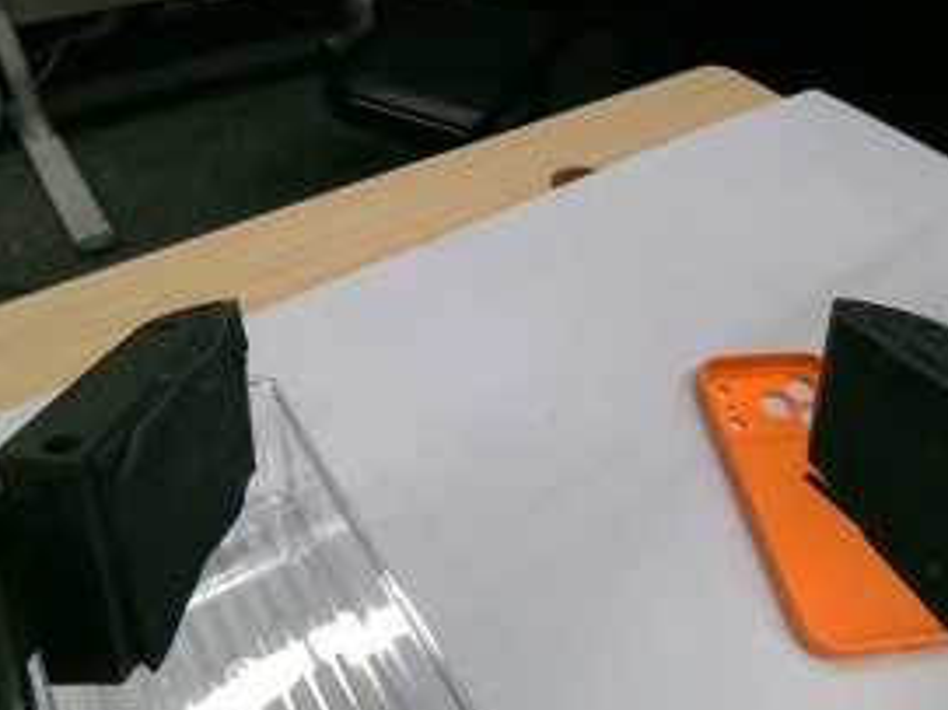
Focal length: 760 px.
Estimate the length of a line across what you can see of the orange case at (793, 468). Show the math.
Physical size ≈ 15.2 cm
Endpoints: (742, 359), (879, 650)
Size in pixels = √((879 - 742)² + (650 - 359)²) = 322 px
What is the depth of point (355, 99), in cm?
101.4
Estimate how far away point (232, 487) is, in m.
0.09
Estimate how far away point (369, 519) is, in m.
0.33
